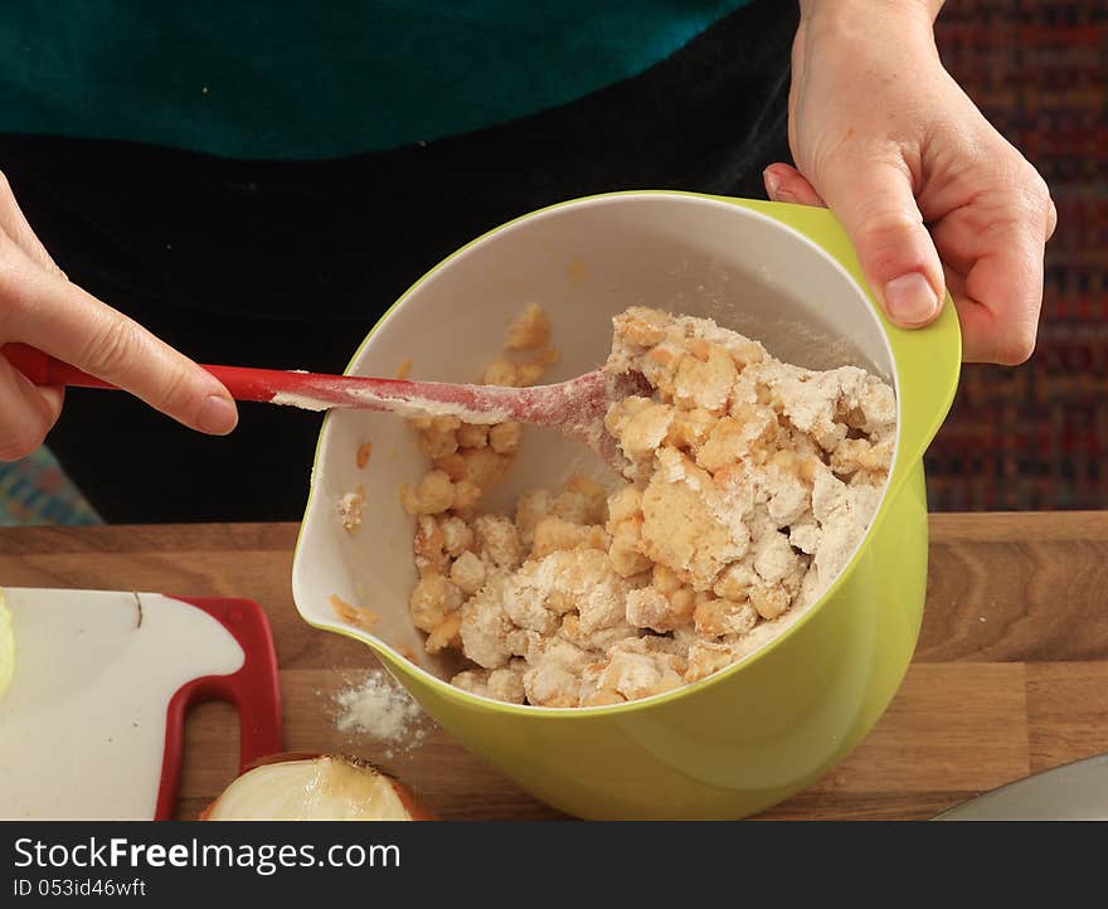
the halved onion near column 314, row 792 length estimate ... 71 mm
